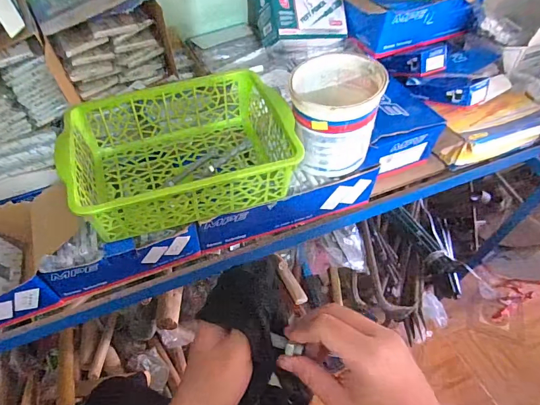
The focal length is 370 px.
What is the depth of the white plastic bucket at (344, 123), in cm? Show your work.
Edge pixels: (338, 53), (338, 177)
Physical size ≈ 17.8 cm
Apparent size = 177 - 53 = 124 px
Depth = focal length × physical size / apparent size = 370 × 17.8 / 124 = 53.1 cm
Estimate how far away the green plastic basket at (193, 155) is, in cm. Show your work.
Edge pixels: (58, 177), (295, 122)
Physical size ≈ 34.6 cm
Apparent size = √((295 - 58)² + (177 - 122)²) = 243 px
Depth = focal length × physical size / apparent size = 370 × 34.6 / 243 = 52.7 cm
